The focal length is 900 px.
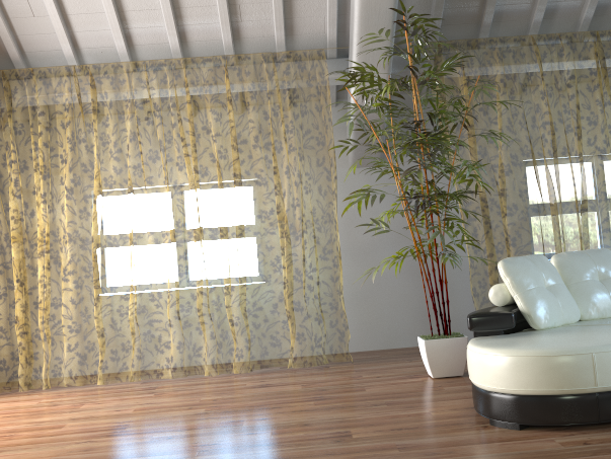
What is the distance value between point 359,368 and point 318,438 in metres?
2.53

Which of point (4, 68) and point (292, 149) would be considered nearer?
point (4, 68)

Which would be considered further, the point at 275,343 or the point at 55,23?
the point at 275,343

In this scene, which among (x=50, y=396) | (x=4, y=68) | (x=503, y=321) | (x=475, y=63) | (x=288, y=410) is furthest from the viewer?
(x=475, y=63)

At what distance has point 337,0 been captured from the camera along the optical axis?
276 inches

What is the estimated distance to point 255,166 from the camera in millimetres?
14396

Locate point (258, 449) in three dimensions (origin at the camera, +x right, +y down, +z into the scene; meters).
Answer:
(-0.22, 1.02, 4.29)

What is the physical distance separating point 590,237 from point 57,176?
9075mm

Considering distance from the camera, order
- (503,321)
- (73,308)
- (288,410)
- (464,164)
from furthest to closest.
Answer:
1. (73,308)
2. (464,164)
3. (288,410)
4. (503,321)

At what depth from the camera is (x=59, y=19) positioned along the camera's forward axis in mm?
6901

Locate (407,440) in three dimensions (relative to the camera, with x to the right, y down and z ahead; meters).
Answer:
(0.47, 0.97, 4.20)

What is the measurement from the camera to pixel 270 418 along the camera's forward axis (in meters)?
5.07

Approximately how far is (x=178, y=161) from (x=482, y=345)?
35.7 feet

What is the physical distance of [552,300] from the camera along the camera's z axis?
495 centimetres

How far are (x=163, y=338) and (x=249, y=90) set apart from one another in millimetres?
4250

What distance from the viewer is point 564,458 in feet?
11.8

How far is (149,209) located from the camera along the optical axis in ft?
49.7

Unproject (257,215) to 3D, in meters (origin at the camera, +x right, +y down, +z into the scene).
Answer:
(-0.76, -0.23, 14.48)

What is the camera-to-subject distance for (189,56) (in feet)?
24.6

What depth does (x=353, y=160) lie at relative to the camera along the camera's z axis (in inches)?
317

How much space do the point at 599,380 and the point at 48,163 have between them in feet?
43.1

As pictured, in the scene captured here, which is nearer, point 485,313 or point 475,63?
point 485,313

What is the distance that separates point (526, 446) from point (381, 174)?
10.5ft
